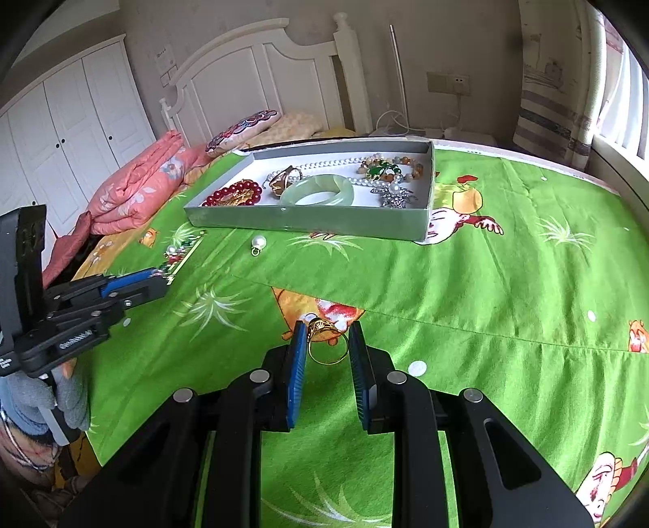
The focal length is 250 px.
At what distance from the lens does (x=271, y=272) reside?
205 millimetres

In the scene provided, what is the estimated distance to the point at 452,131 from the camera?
2.321ft

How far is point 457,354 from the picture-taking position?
12.2 centimetres

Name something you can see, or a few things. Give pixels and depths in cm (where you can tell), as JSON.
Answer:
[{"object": "jade bangle", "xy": [320, 187]}, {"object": "brooch", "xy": [183, 252], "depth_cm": 26.4}, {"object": "tray", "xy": [308, 222], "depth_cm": 22.3}, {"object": "gold ring", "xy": [327, 351]}]

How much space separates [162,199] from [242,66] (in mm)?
788

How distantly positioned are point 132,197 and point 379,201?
1.075m

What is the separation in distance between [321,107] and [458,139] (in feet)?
2.034

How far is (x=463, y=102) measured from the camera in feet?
2.321

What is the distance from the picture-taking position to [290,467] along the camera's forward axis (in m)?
0.098

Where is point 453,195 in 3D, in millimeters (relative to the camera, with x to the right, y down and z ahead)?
(132, -76, 230)

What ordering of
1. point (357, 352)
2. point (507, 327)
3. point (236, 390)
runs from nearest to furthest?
point (236, 390)
point (357, 352)
point (507, 327)

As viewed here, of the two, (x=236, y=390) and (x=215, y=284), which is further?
(x=215, y=284)

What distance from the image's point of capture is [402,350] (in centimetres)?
13.4

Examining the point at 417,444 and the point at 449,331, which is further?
the point at 449,331

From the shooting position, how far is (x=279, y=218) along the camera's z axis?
0.762 ft

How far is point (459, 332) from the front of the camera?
0.131 meters

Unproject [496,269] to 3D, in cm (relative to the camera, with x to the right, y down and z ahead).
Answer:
(12.6, 0.1, 15.5)

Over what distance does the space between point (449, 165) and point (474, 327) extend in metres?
0.241
